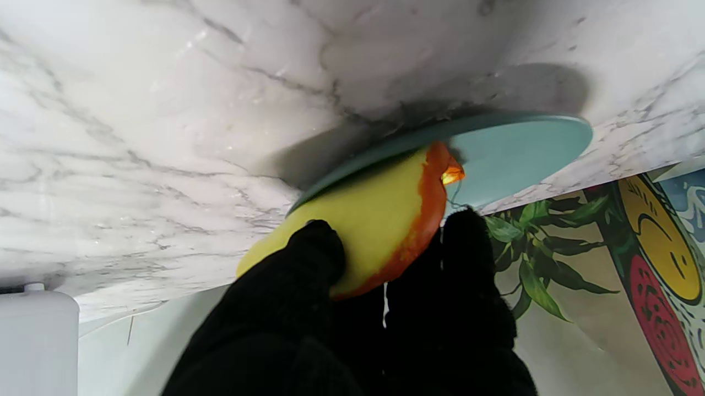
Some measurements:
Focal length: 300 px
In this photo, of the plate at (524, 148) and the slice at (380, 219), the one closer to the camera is the slice.
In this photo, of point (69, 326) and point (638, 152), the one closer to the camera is point (69, 326).
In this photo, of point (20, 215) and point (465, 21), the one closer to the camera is point (465, 21).
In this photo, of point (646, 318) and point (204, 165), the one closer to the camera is point (204, 165).
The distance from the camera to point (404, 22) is 8.2 centimetres.
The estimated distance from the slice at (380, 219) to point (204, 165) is 8.0 centimetres.
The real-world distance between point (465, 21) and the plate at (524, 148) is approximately 9.8 centimetres.
